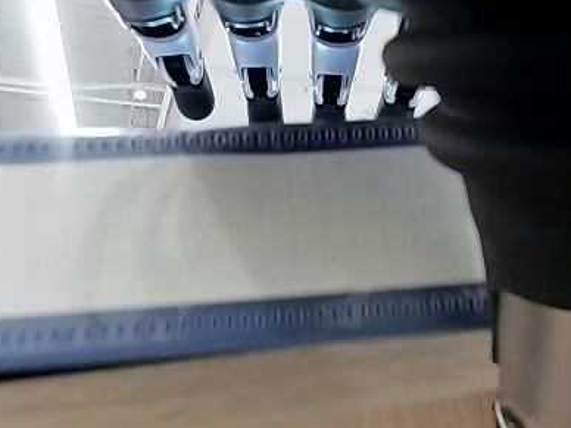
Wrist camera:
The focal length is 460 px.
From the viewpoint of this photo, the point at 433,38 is 6.0 cm away.
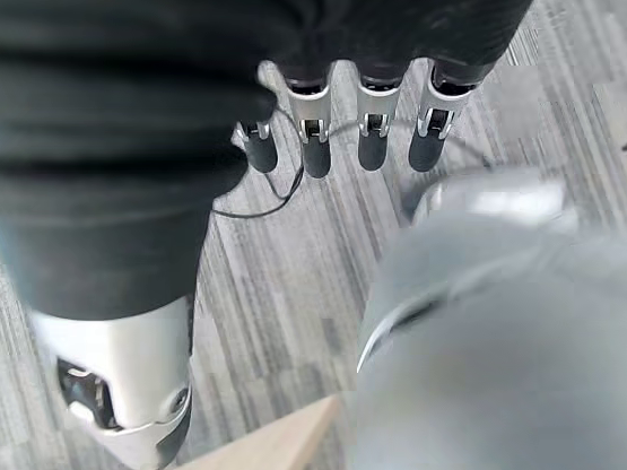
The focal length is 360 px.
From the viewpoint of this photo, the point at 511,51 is 57.6 cm away.
